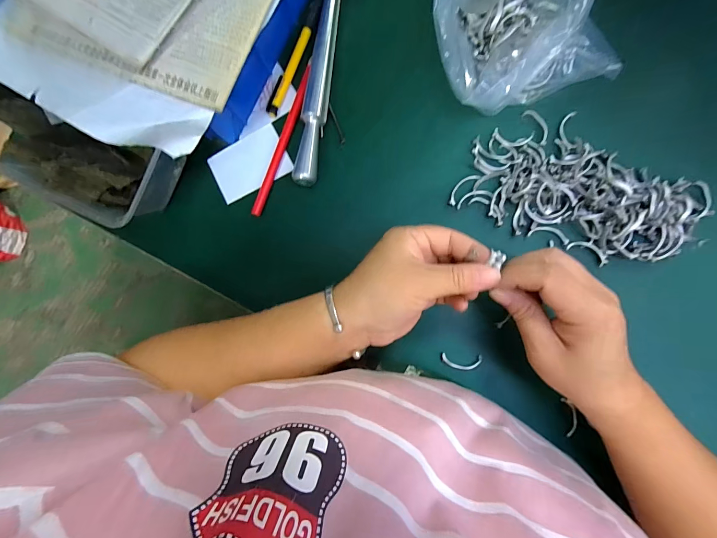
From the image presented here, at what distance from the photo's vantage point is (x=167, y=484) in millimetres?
136

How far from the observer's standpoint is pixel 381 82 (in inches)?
12.83

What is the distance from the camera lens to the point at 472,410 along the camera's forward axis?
0.240 m

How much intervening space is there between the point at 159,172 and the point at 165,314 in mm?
966

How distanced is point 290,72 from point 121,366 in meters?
0.293

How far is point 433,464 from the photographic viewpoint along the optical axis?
193mm

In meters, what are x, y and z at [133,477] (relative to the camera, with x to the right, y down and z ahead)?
(-0.086, 0.080, 0.127)

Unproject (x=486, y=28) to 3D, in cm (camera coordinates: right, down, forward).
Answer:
(10.8, -20.3, 28.0)

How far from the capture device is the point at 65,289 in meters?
1.181

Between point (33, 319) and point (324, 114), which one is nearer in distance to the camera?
point (324, 114)

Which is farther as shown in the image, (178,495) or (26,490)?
(178,495)

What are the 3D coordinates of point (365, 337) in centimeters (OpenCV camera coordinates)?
(0.5, 4.8, 23.6)

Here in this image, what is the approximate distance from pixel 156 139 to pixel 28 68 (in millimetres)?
105

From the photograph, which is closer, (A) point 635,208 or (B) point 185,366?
(B) point 185,366

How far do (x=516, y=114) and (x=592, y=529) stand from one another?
12.34 inches

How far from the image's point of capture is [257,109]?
1.085 ft

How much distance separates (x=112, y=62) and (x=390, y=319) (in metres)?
0.278

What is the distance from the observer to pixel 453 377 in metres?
0.298

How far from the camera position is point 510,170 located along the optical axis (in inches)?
11.93

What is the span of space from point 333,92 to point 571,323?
280mm

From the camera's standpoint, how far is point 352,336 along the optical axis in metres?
0.233

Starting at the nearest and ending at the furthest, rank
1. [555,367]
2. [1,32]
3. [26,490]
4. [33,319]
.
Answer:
[26,490] → [555,367] → [1,32] → [33,319]

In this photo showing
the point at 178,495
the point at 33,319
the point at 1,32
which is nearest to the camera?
the point at 178,495
